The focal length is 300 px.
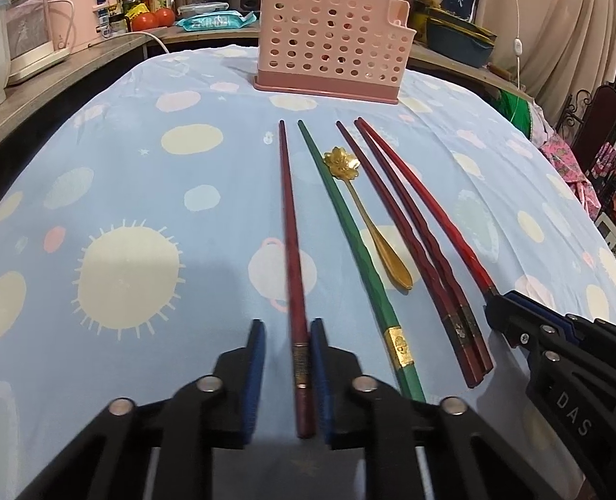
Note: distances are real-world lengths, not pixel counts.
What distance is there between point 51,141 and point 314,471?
361mm

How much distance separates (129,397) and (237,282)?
0.245 feet

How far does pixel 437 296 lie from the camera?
0.148 metres

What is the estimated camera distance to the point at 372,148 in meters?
0.237

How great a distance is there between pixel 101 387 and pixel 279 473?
0.270 ft

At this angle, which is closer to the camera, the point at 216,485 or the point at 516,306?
the point at 216,485

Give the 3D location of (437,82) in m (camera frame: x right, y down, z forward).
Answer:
(0.265, -0.331, 0.480)

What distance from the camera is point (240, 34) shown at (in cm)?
54.0

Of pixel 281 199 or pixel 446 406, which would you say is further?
pixel 281 199

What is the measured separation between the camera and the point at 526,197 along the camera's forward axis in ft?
0.785

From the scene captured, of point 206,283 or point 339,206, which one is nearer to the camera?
point 206,283

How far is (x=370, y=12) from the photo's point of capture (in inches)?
9.51

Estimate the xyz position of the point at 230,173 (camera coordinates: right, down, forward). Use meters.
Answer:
(-0.053, -0.052, 0.193)

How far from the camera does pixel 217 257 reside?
14.7 centimetres

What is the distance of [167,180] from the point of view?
0.181m

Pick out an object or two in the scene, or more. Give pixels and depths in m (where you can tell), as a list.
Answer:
- wooden counter (21, 102)
- pink perforated utensil holder (328, 35): 0.263 m
- pink kettle (79, 6)
- gold flower spoon (362, 207): 0.188 m
- blue tablecloth (93, 178): 0.174 m

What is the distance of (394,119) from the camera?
29.1cm

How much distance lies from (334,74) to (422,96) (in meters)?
0.168
